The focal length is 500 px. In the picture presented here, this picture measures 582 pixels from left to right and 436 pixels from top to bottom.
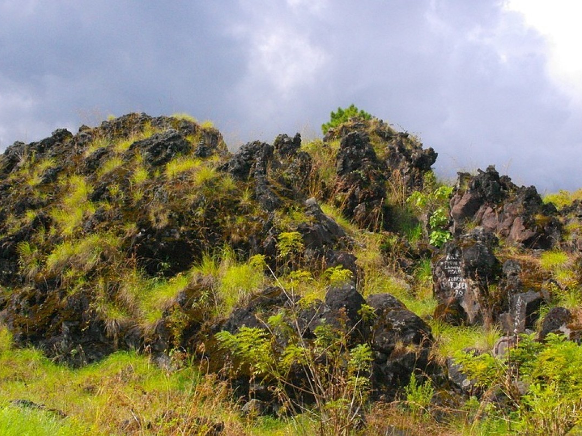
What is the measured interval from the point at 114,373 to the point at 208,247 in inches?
118

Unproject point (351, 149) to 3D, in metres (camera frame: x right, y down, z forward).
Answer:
(1.69, -1.92, 14.01)

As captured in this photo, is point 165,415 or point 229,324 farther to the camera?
point 229,324

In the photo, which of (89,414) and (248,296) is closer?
(89,414)

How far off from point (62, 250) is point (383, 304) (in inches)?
277

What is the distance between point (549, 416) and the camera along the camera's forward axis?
3988 mm

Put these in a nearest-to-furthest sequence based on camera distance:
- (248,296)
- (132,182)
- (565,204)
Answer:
(248,296)
(132,182)
(565,204)

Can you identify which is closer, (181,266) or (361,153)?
(181,266)

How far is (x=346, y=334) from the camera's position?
5.99 metres

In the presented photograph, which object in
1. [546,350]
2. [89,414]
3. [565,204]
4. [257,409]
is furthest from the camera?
[565,204]

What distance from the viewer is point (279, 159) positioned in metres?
13.5

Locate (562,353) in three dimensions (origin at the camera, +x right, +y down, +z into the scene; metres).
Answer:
(2.30, 1.15, 4.22)

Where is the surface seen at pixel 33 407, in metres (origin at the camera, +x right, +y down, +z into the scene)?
(-2.71, 1.99, 5.34)

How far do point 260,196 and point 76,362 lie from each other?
4.71m

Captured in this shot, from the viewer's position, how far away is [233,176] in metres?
11.4

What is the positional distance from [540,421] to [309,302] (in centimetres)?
332

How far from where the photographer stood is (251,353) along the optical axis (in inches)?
194

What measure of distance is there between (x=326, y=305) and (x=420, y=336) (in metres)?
1.35

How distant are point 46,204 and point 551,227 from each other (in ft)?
38.8

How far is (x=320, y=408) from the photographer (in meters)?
4.29

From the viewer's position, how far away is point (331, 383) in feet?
15.0

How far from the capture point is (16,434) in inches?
159

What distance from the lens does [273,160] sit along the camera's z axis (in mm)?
12524
